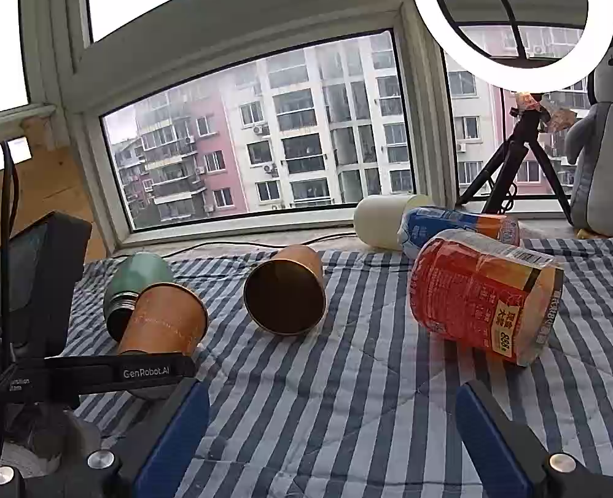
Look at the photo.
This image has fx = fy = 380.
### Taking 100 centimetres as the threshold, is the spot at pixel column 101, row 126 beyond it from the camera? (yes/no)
no

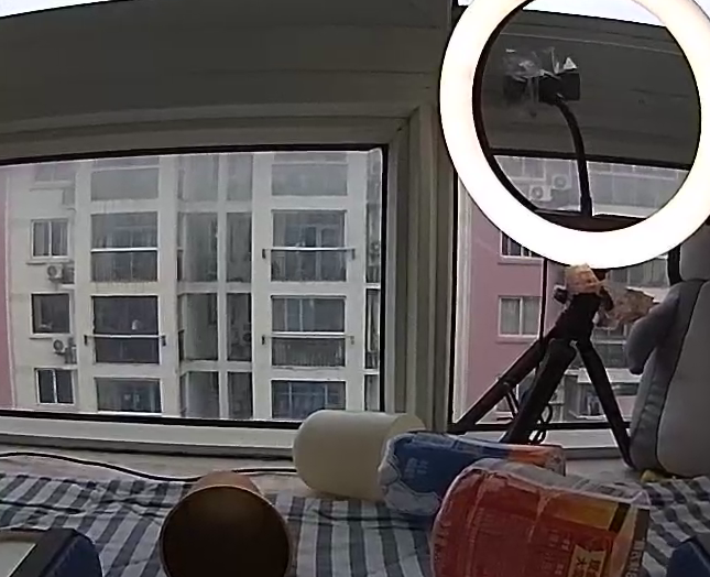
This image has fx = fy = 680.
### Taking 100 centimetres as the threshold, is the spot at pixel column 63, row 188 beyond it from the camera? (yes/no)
no

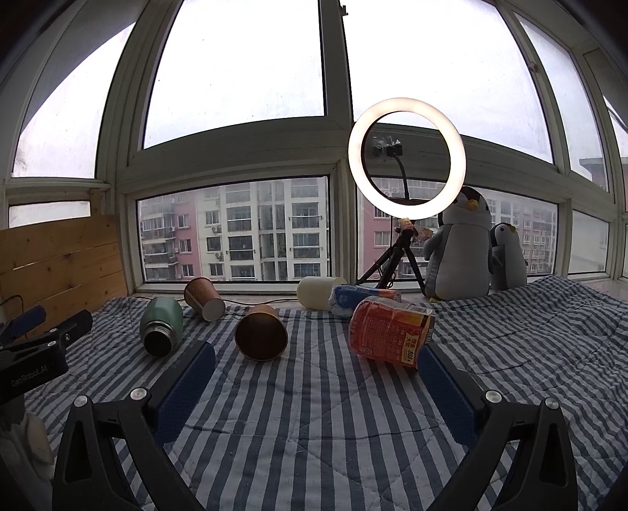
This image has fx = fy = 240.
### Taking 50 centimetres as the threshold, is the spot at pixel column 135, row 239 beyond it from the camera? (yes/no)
yes

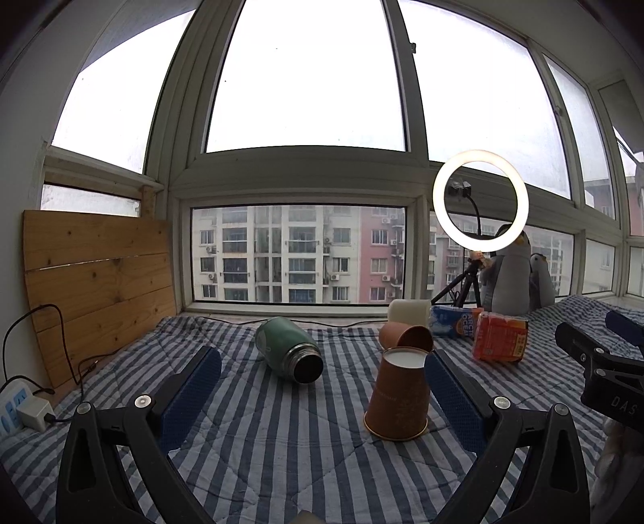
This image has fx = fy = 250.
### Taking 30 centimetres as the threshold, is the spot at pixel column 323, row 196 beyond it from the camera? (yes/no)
yes

